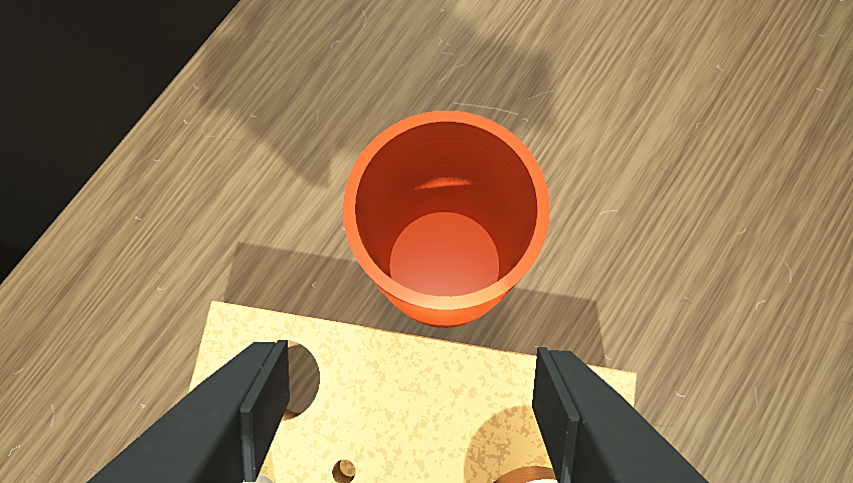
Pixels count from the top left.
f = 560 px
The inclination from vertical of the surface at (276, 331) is 90°.
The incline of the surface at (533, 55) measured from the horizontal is 0°.
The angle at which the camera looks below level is 77°.
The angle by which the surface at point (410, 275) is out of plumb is 90°.
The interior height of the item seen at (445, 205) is 0.081 m.
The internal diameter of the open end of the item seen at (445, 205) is 0.046 m.
